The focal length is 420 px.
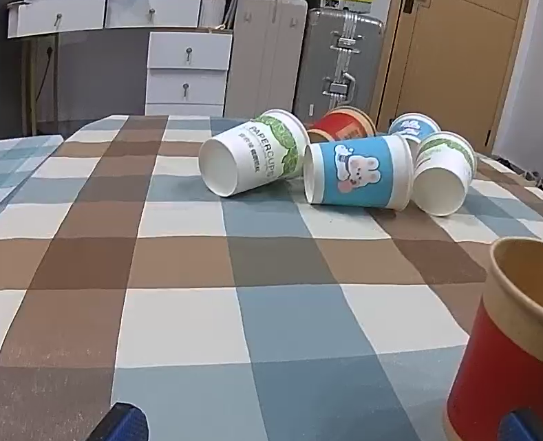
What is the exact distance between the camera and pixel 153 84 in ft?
5.852

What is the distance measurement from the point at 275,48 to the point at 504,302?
1.854 metres

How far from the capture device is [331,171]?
37.2 cm

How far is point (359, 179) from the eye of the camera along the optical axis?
37.0cm

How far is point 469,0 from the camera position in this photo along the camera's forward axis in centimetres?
252.2

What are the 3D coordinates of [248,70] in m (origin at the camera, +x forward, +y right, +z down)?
(1.822, -0.116, -0.673)

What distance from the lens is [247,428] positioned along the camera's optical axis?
166mm

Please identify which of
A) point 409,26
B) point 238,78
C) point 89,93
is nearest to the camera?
point 238,78

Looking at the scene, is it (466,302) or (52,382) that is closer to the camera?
(52,382)

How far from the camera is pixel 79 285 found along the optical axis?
253mm

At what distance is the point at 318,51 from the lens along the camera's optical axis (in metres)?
1.842

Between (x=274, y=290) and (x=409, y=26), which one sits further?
(x=409, y=26)

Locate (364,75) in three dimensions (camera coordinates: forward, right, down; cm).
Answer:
(191.4, 42.0, -70.3)

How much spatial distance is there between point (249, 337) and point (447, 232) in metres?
0.253

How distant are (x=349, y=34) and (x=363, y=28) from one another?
0.255 ft

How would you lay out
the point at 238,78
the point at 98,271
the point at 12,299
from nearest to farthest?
the point at 12,299 → the point at 98,271 → the point at 238,78

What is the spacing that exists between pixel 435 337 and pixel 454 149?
0.875 ft

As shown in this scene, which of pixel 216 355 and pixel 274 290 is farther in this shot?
pixel 274 290

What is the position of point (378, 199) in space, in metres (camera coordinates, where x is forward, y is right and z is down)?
(0.378, 0.097, -0.020)

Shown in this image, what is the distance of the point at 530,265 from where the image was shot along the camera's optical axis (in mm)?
161

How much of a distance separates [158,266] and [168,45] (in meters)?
1.684

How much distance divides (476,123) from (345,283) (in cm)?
314.4

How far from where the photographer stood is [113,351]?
0.204m
